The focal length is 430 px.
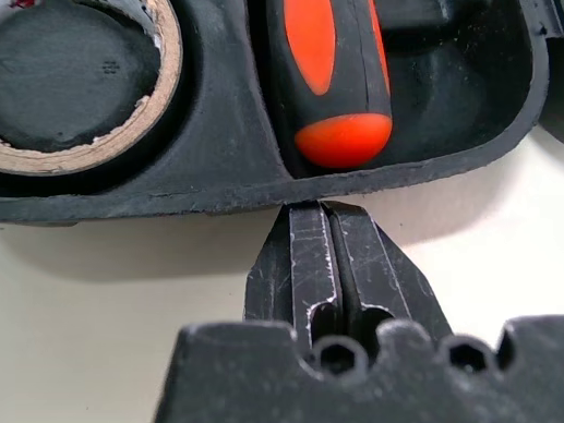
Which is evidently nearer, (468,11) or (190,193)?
(190,193)

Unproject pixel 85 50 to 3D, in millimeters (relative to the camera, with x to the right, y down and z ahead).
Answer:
(-45, -37, 100)

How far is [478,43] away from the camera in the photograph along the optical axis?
0.109 metres

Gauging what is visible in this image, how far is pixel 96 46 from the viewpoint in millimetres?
100

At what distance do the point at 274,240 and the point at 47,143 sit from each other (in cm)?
5.4

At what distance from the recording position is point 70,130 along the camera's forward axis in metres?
0.096

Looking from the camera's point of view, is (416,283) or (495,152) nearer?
(416,283)

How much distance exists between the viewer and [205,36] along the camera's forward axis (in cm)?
9.5

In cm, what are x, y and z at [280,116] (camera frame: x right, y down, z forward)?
(0.0, -2.1, 9.5)

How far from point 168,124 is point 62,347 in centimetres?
5.6

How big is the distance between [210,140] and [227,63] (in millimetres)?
18

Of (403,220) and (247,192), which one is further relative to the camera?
(403,220)

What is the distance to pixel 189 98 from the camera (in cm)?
9.3

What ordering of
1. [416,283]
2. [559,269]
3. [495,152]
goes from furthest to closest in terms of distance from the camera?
1. [559,269]
2. [495,152]
3. [416,283]

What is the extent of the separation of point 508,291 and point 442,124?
4.7 centimetres

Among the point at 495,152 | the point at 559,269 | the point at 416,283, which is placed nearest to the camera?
the point at 416,283

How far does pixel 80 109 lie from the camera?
0.318 feet

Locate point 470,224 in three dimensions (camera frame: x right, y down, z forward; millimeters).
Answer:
(51, 3, 117)

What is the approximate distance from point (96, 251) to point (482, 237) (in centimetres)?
9.9

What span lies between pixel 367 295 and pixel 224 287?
0.156 feet

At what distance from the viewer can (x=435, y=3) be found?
108mm

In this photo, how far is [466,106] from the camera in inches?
4.34

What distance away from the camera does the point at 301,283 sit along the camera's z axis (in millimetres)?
68
